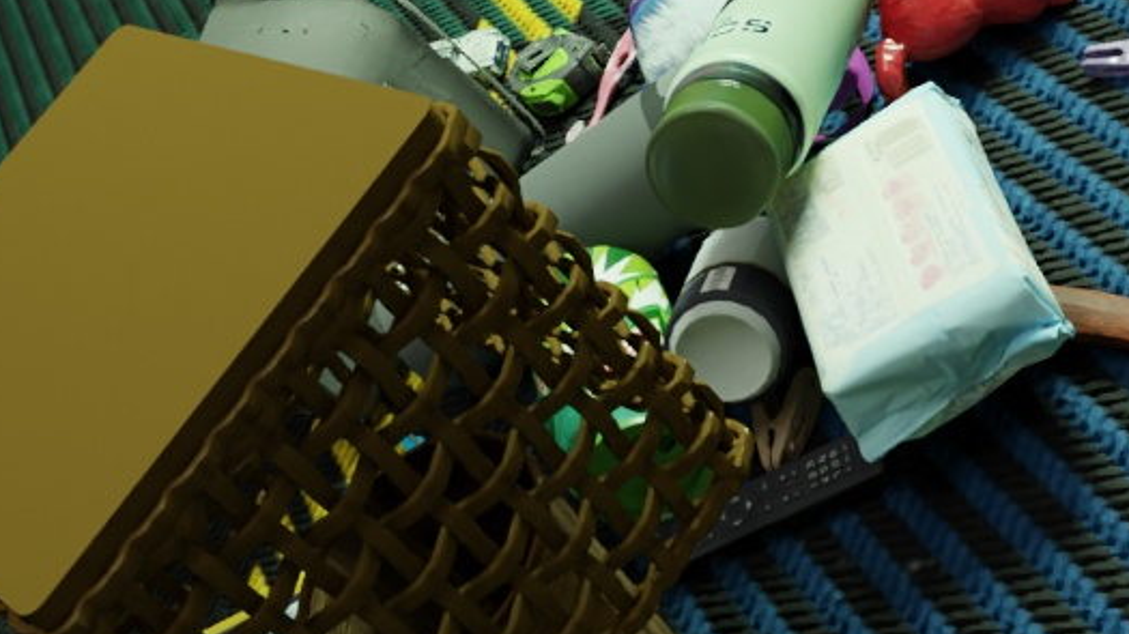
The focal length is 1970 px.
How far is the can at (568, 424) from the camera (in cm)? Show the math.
Edge pixels: (588, 246), (641, 504)
True span parallel to the image plane: about 14.0 cm
Apparent span = sqrt((641 - 588)^2 + (504 - 246)^2) = 263 px
Depth = focal length * true span / apparent span = 1970 * 14.0 / 263 = 104.9 cm
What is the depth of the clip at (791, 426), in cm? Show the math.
Edge pixels: (808, 367), (763, 472)
True span parallel to the image plane: about 5.8 cm
Apparent span = sqrt((808 - 763)^2 + (472 - 367)^2) = 114 px
Depth = focal length * true span / apparent span = 1970 * 5.8 / 114 = 100.2 cm
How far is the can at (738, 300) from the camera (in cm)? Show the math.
Edge pixels: (709, 235), (753, 402)
True span parallel to the image plane: about 9.0 cm
Apparent span = sqrt((753 - 709)^2 + (402 - 235)^2) = 173 px
Depth = focal length * true span / apparent span = 1970 * 9.0 / 173 = 102.5 cm
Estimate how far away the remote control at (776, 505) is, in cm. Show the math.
Edge pixels: (693, 551), (880, 462)
True span parallel to the image plane: about 10.3 cm
Apparent span = sqrt((880 - 693)^2 + (551 - 462)^2) = 207 px
Depth = focal length * true span / apparent span = 1970 * 10.3 / 207 = 98.0 cm
